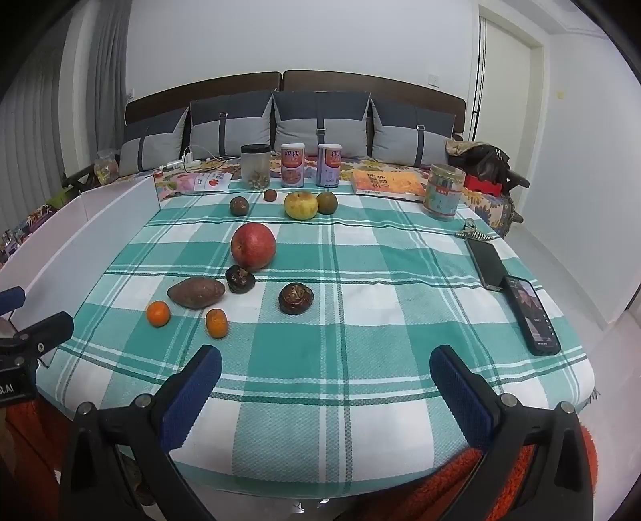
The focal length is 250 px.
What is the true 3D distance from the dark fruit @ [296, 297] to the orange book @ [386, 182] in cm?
50.9 cm
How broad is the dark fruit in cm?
4.0 cm
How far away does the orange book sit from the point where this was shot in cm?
65.1 cm
